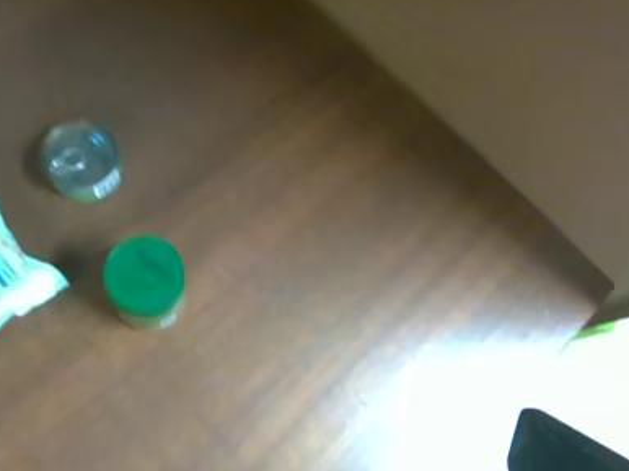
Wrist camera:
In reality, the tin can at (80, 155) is 2.7 inches wide.
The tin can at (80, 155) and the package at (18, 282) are 5.4 inches apart.
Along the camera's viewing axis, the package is 18.4 inches out.
